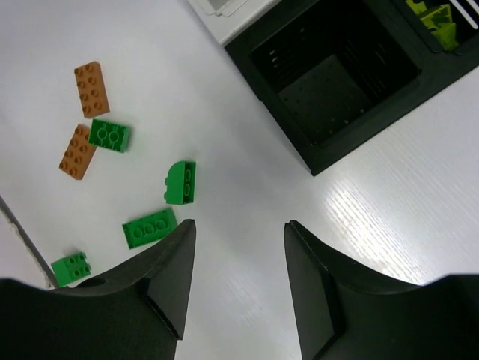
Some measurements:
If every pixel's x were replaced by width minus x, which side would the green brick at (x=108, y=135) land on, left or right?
right

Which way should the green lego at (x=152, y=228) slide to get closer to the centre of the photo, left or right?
right

